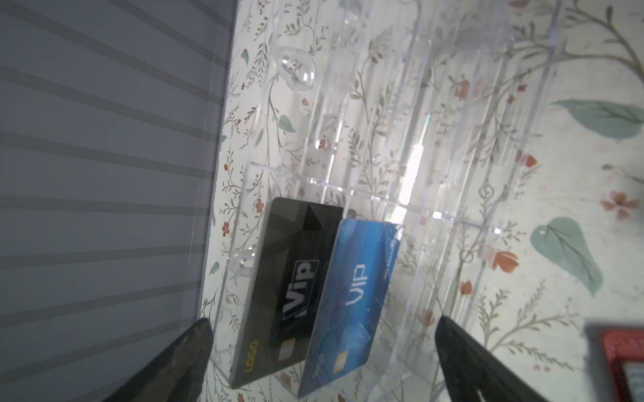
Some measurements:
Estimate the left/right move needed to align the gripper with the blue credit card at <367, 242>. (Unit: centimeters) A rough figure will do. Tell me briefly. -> It comes to 2 centimeters right.
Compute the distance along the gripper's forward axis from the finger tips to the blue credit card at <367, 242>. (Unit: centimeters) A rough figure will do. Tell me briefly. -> Estimated 3 centimeters.
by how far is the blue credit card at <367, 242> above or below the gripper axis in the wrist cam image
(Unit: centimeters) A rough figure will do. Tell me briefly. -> Nudge it 2 centimeters up.
